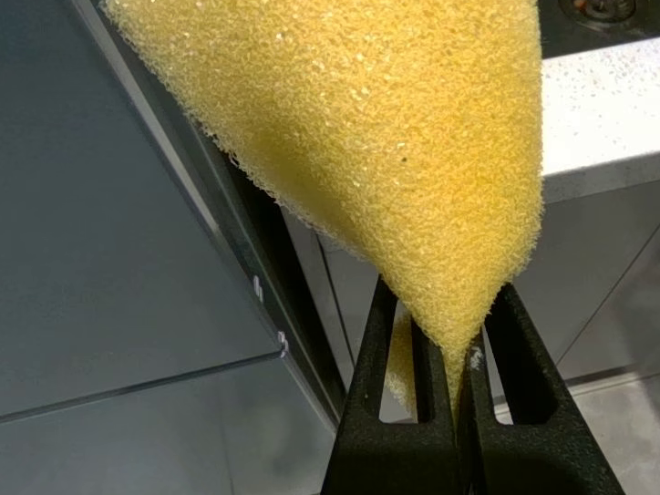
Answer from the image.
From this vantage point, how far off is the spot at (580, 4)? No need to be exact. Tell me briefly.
Looks like 771 millimeters.
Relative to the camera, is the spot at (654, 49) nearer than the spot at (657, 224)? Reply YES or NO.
YES
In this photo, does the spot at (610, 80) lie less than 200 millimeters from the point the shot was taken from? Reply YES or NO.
NO
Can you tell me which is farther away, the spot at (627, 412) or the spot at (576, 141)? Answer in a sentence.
The spot at (627, 412) lies farther out.
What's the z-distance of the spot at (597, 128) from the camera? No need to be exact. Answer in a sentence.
I'd estimate 394 millimeters.
